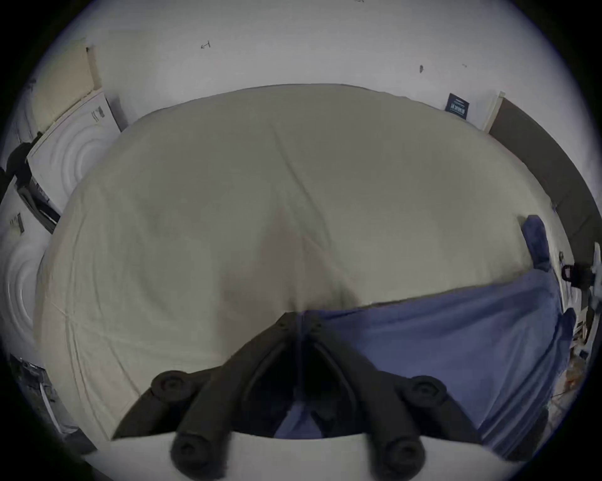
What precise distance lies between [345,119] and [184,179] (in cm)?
29.8

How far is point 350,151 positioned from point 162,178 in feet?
0.89

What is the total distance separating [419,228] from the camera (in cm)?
15.0

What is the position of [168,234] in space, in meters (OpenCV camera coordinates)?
(-0.136, -0.007, 0.150)

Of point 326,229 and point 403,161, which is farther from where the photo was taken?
point 403,161

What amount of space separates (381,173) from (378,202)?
0.05m

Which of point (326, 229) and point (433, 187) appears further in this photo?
point (433, 187)

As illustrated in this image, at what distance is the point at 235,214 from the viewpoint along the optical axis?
15.8 centimetres

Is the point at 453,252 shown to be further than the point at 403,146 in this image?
No

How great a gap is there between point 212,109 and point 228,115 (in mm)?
135

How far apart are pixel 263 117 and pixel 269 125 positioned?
0.169 ft

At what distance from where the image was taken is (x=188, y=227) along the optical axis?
0.502 feet

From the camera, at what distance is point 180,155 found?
22.8cm

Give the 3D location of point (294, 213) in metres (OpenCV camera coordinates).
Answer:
(-0.006, -0.025, 0.157)

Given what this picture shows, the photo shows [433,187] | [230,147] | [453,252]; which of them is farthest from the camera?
[230,147]

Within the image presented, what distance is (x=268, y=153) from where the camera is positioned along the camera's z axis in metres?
0.21

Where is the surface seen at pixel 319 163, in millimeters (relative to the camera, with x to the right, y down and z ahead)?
(21, -91, 197)

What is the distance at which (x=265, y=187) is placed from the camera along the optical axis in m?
0.17

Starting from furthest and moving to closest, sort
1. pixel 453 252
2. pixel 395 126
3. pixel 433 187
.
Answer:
pixel 395 126 > pixel 433 187 > pixel 453 252

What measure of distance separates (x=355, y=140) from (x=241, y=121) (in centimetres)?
21.8

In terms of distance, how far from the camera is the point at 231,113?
32.1cm

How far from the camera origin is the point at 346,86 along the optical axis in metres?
0.53

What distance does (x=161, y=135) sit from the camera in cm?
30.2
